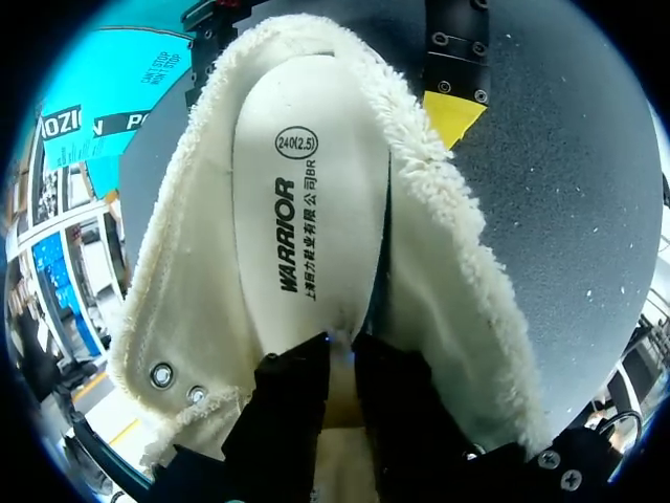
The z-distance from the camera to point <252, 193> is 8 cm.
The z-distance from the camera to point <339, 365> is 10 cm.
The z-distance from the camera to point <387, 330> is 9 cm.
The z-distance from the camera to point <266, 264> is 9 cm.
The z-distance from the camera to point <362, 140> is 7 cm.
The z-distance from the camera to point <243, 94> is 7 cm.
